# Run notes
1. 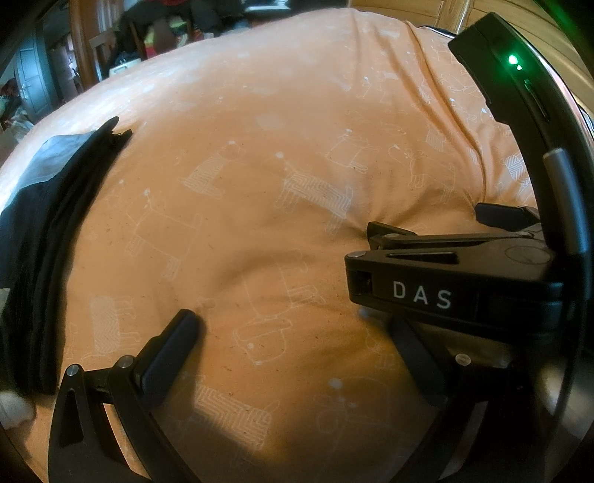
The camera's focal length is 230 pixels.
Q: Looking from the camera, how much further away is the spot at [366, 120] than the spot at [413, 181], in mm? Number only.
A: 46
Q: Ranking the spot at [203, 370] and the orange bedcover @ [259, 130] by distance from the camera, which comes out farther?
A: orange bedcover @ [259, 130]
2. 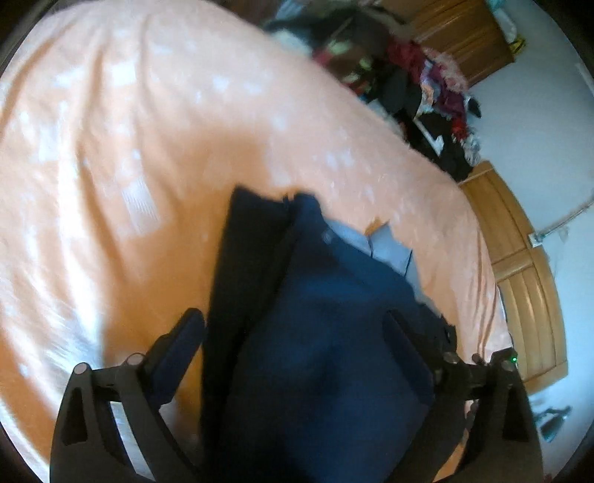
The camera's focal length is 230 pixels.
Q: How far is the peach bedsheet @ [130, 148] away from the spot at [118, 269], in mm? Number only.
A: 94
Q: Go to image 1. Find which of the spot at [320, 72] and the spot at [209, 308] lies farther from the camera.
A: spot at [320, 72]
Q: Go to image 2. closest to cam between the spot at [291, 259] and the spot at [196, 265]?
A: spot at [196, 265]
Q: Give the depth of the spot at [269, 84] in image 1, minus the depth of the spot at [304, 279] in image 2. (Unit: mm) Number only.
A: 54
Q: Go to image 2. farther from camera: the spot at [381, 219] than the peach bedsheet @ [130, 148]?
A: yes
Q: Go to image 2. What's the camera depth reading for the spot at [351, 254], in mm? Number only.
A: 238
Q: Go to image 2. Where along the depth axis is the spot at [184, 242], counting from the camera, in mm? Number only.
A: 136
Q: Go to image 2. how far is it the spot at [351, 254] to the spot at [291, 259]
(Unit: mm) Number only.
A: 79
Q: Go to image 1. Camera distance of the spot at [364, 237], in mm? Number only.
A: 118
